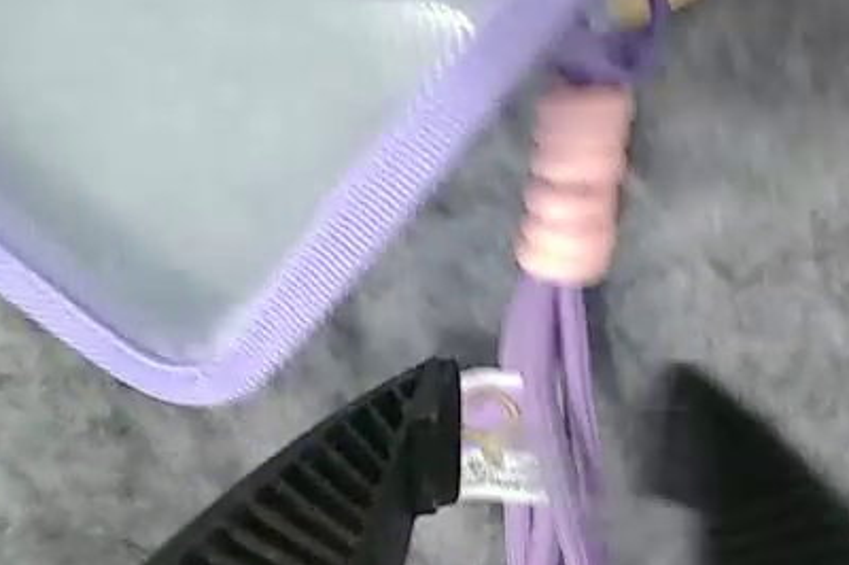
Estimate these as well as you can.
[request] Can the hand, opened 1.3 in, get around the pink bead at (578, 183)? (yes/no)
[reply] yes
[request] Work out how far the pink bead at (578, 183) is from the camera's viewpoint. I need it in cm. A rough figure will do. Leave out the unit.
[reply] 17
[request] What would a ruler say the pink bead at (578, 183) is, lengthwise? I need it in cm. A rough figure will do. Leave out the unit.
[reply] 4
